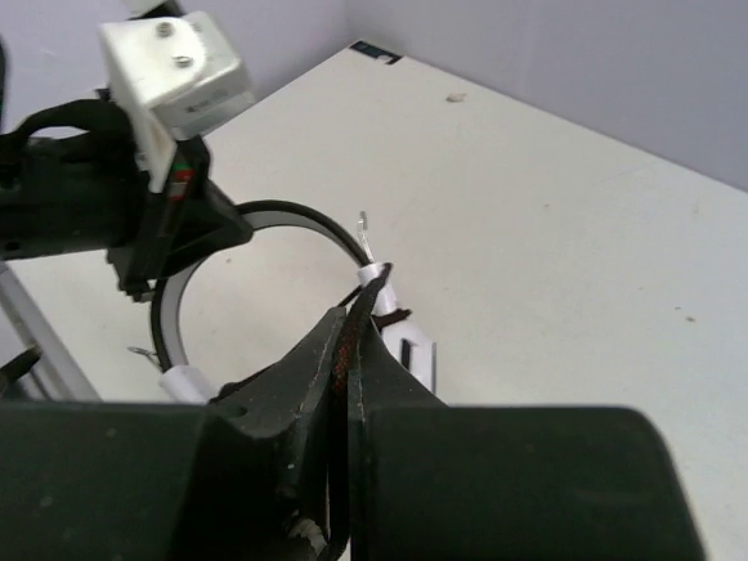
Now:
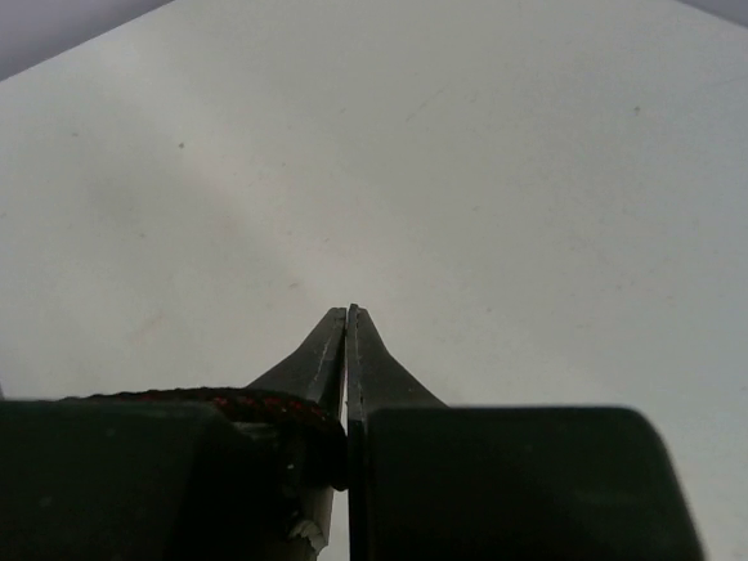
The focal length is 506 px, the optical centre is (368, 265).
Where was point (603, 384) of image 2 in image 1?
[541, 398]
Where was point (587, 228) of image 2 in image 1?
[522, 295]
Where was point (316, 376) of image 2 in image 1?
on the gripper
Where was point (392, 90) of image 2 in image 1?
[376, 205]
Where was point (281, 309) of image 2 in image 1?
hidden
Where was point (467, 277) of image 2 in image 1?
[447, 337]
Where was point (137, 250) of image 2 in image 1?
[212, 343]
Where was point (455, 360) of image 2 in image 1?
[446, 394]
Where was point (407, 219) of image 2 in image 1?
[401, 301]
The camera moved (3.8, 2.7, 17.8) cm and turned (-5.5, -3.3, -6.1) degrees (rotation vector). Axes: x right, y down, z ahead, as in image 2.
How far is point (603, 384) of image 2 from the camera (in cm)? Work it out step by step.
In image 1: (541, 398)
Lens distortion: small
Without the rotation = (541, 398) rotated by (5.5, 3.3, 6.1) degrees = (557, 368)
Shift in x = 557 - 603 = -46 px
Pixels from centre = 557 - 368 = 189 px
Depth = (focal length · move right - pixels from centre · move ahead) / shift = (506 · 3.8 - 189 · 17.8) / (-46) = (1922.8 - 3364.2) / (-46) = -1441.4 / (-46) = 31.3 cm
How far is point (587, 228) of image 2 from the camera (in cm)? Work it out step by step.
In image 1: (522, 295)
Lens distortion: small
Without the rotation = (522, 295) rotated by (5.5, 3.3, 6.1) degrees = (552, 265)
Shift in y = 265 - 228 = 37 px
Pixels from centre = 265 - 265 = 0 px
Depth = (focal length · move down - pixels from centre · move ahead) / shift = (506 · 2.7 - 0 · 17.8) / 37 = (1366.2 - 0) / 37 = 1366.2 / 37 = 36.9 cm
